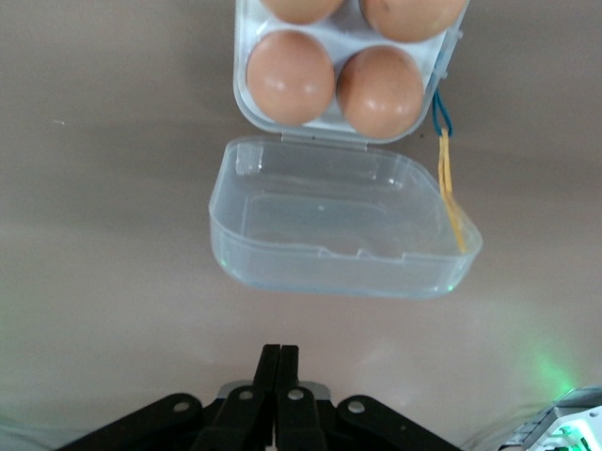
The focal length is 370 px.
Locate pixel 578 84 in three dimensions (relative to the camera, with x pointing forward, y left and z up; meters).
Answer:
(0.224, -0.170, 0.090)

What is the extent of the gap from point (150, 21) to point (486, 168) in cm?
23.1

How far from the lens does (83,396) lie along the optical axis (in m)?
0.415

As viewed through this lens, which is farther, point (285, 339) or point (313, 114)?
point (285, 339)

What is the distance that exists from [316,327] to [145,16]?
288 millimetres

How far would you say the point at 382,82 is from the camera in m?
0.161

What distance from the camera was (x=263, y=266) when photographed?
0.473ft

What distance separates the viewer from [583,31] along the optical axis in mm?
203

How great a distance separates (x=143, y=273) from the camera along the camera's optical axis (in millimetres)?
291

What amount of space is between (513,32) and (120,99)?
0.221m

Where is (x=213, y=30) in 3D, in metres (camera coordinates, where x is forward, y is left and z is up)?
(0.186, 0.047, 0.102)

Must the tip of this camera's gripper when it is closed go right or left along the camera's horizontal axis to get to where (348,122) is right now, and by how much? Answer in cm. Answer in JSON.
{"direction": "right", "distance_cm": 3.2}

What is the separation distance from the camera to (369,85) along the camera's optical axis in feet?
0.534

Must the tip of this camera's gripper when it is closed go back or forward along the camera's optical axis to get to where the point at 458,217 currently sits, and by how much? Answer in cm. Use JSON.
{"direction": "forward", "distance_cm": 3.0}

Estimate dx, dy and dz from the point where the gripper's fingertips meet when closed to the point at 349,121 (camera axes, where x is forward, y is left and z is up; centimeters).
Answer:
(1.3, -3.2, 11.5)

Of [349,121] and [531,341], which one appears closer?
[349,121]

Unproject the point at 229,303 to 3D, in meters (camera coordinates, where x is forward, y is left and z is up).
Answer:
(0.327, 0.066, -0.067)

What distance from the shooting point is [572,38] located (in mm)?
205

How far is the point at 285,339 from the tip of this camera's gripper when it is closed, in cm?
21.3

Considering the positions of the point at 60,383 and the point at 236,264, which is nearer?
the point at 236,264

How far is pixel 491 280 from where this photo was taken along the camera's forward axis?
0.344 meters

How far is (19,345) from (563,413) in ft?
2.326

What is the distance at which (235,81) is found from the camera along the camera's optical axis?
18.4cm

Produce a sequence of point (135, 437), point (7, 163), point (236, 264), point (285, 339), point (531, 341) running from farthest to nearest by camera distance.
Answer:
point (531, 341), point (285, 339), point (7, 163), point (236, 264), point (135, 437)

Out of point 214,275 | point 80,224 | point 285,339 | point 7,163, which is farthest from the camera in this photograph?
point 285,339

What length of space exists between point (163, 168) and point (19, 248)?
0.132m

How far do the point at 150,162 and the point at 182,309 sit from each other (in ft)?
0.492
